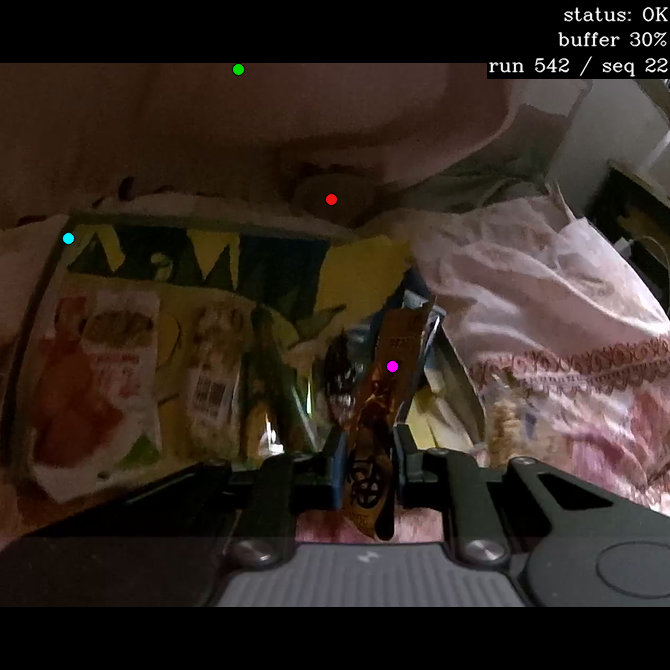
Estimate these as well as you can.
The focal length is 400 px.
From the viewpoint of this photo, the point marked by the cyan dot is 11.5 inches away.
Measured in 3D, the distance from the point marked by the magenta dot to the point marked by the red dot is 17.5 inches.
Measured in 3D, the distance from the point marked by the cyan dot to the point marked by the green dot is 10.9 inches.
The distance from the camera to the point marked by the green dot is 15.1 inches.
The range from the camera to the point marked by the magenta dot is 5.5 inches.
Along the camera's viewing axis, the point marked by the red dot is 21.0 inches out.
